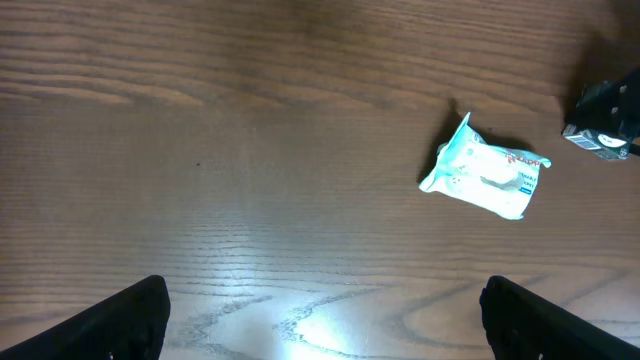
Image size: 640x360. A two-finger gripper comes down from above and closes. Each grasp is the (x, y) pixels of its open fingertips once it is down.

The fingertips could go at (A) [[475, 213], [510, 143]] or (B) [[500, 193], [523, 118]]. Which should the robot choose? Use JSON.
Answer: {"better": "A", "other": "finger_hits_object"}

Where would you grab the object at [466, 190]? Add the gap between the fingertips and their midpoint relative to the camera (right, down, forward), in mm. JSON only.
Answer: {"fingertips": [[459, 211], [490, 136]], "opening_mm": 83, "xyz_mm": [157, -7, 332]}

